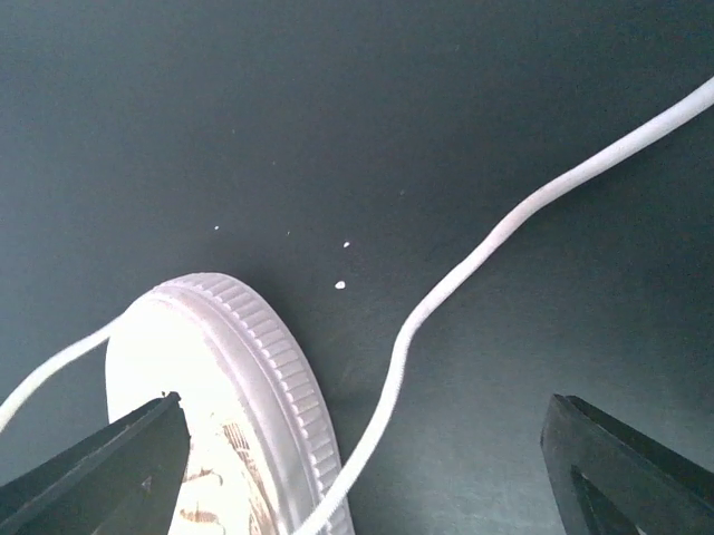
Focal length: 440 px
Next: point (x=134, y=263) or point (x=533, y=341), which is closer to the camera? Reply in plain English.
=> Closer: point (x=533, y=341)
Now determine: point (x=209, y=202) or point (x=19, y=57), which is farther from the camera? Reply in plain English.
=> Farther: point (x=19, y=57)
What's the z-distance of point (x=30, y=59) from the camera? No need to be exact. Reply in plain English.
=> Roughly 32 cm.
